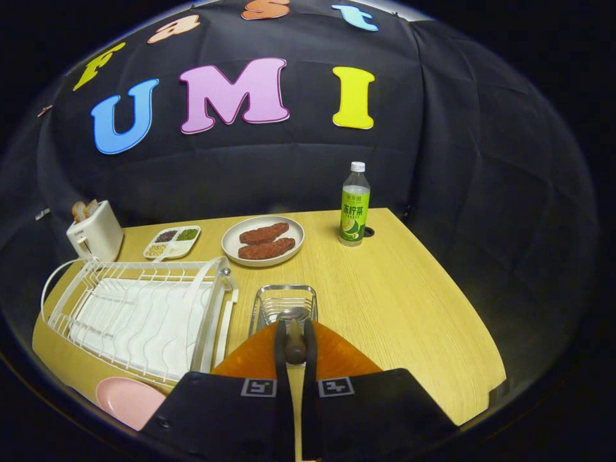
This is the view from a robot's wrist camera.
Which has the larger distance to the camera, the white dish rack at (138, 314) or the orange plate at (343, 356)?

white dish rack

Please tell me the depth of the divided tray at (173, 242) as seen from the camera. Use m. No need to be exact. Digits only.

0.49

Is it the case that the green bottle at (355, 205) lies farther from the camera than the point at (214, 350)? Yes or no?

yes

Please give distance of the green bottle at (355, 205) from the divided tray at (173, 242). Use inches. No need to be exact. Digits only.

19

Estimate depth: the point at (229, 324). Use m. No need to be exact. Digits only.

0.28

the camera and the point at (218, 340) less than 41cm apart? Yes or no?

yes

